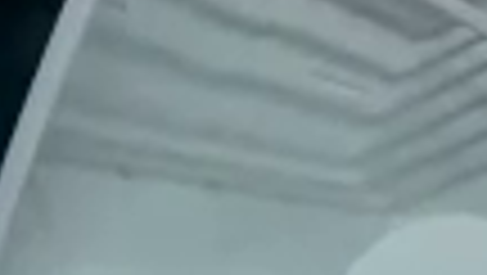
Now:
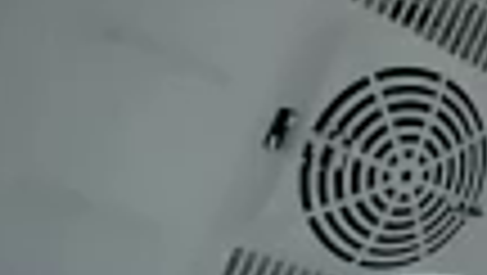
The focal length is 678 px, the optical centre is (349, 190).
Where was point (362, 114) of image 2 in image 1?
out of view
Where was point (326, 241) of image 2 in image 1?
out of view
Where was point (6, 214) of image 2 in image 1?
out of view
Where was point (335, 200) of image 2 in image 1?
out of view
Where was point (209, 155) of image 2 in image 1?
out of view
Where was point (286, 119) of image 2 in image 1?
out of view
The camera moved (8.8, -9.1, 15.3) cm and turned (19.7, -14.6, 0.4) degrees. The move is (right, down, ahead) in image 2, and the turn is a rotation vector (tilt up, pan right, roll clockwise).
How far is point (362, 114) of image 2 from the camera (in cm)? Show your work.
In image 1: out of view, so can't triangulate
Estimated depth ≈ 24.5 cm
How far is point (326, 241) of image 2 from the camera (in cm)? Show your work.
In image 1: out of view, so can't triangulate
Estimated depth ≈ 26.0 cm
